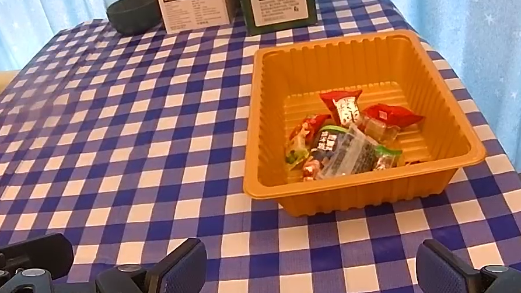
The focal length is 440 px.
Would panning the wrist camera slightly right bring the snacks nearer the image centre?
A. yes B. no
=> A
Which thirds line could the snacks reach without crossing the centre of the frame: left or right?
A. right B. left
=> A
